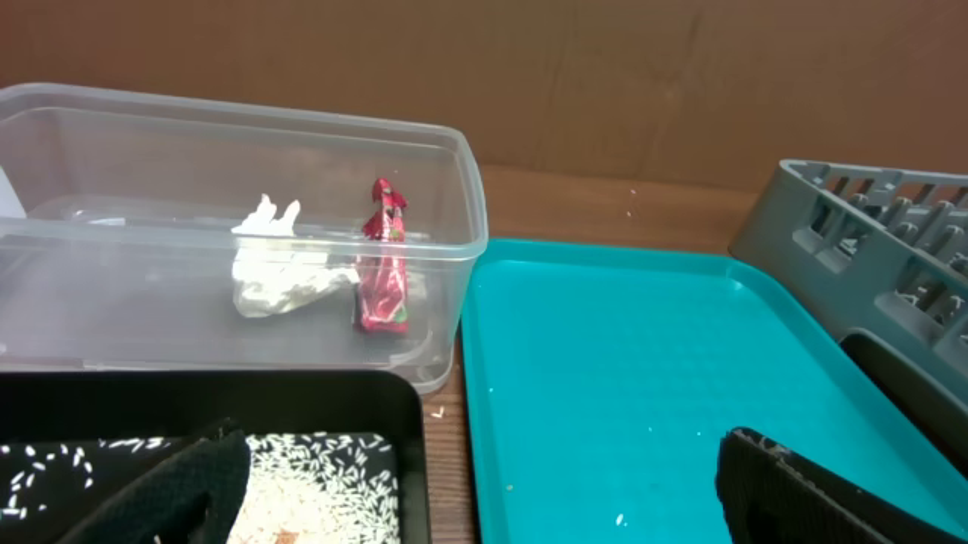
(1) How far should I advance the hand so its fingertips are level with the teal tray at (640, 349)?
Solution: 23.6 cm.
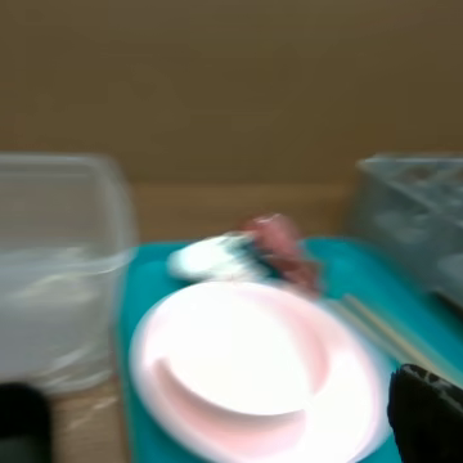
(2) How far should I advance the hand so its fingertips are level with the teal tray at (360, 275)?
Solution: 33.2 cm.
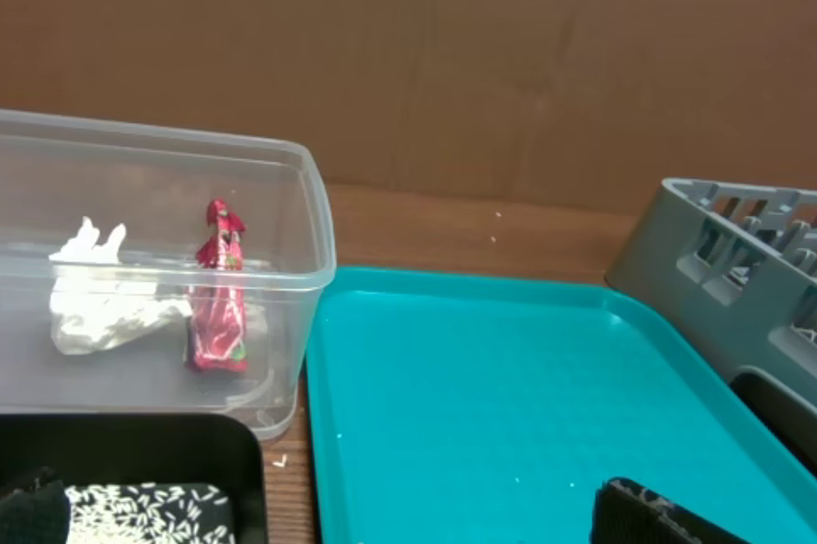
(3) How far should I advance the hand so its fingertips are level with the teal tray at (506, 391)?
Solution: 23.5 cm.
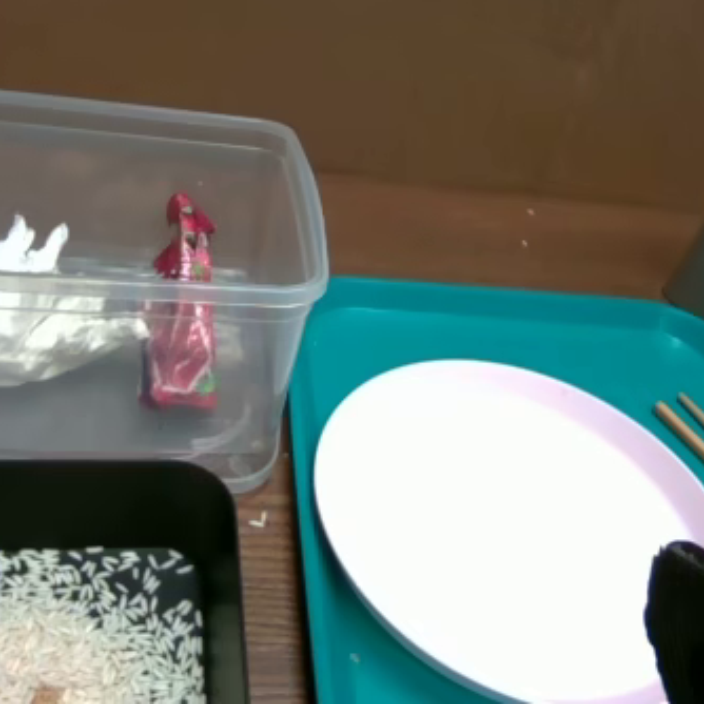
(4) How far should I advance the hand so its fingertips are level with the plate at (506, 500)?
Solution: 17.8 cm.
